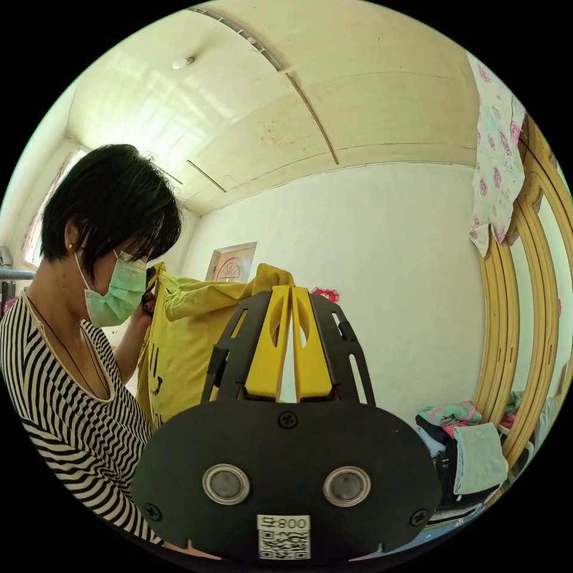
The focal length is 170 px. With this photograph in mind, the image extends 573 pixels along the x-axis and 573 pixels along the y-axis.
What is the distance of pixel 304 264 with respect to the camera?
1.55 meters

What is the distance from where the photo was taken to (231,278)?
2146mm

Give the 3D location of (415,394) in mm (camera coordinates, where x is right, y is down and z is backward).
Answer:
(886, 712, -866)

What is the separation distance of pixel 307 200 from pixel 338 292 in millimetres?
1102

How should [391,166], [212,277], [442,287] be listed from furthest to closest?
[212,277], [391,166], [442,287]

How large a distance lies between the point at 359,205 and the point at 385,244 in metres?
0.49

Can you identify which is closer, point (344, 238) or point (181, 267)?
point (344, 238)

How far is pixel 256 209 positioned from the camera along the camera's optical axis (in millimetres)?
2123

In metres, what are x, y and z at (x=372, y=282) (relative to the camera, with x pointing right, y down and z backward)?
(0.640, -0.087, -1.219)

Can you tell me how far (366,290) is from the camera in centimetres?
122.7

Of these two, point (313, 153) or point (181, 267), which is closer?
point (313, 153)

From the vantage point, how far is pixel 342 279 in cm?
134.3

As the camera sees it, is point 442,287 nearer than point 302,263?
Yes

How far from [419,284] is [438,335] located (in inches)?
15.64

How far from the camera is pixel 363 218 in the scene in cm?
136.5

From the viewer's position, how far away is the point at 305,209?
1.70 m

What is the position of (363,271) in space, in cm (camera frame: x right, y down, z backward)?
(58.4, -17.5, -127.4)

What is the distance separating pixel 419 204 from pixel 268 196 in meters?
1.81

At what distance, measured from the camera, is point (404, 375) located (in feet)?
3.10

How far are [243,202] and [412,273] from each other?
2.40 m

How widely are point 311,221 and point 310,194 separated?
1.274 feet

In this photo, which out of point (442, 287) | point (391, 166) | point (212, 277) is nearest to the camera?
point (442, 287)

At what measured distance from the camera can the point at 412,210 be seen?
1.15m
